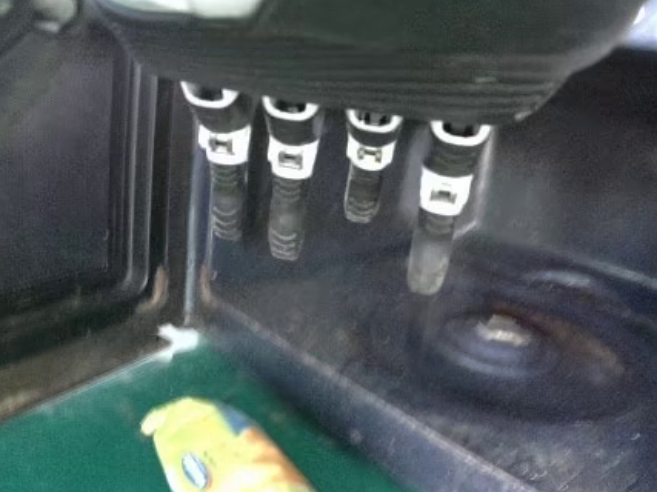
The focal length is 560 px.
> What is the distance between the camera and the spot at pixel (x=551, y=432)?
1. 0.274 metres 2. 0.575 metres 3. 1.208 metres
1.
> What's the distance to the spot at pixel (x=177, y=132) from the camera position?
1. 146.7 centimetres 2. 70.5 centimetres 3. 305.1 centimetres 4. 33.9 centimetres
4.
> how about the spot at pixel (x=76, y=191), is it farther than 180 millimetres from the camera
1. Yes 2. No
1.
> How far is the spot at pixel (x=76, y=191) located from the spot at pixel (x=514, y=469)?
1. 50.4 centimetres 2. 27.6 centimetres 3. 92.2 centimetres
2.
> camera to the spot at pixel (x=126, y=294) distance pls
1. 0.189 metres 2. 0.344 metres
2.
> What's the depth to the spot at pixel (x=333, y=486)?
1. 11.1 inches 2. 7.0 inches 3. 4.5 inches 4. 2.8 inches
1.
